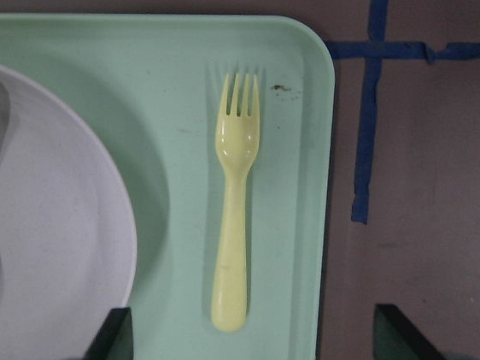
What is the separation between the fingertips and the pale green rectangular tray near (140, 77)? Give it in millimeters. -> The gap between the jaw tips and the pale green rectangular tray near (140, 77) is about 144 millimetres.
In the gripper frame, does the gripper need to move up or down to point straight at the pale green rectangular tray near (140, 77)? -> To aim directly at the pale green rectangular tray near (140, 77), the end effector must shift, in its own frame, up.
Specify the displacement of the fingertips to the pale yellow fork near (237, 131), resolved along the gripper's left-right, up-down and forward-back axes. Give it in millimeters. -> In gripper coordinates, the offset from the fingertips to the pale yellow fork near (237, 131) is 3 millimetres to the left, 76 millimetres up and 71 millimetres forward.
